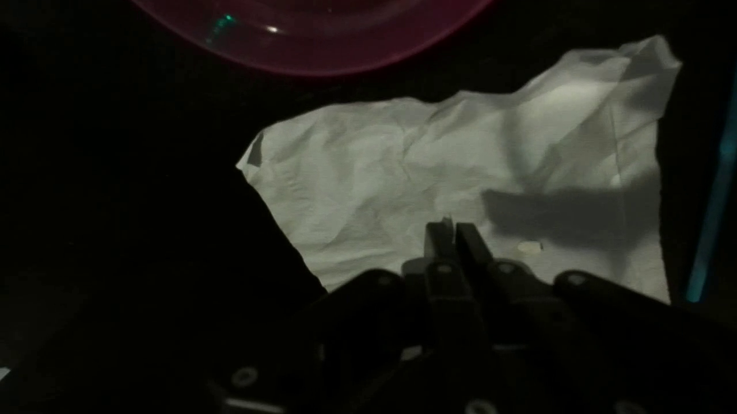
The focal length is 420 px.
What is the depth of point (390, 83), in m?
0.192
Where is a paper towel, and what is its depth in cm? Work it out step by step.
Location: (357, 158)
Endpoints: (243, 156), (659, 168)
Size in the image = sqrt((659 - 243)**2 + (168 - 156)**2) = 416 px
True size ~ 20.5 cm
Depth = focal length * true size / size in the image = 420 * 20.5 / 416 = 20.7 cm
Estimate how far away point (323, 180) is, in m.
0.227
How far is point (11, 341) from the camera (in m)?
0.363
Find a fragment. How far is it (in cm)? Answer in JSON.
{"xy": [530, 246], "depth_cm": 23.8}
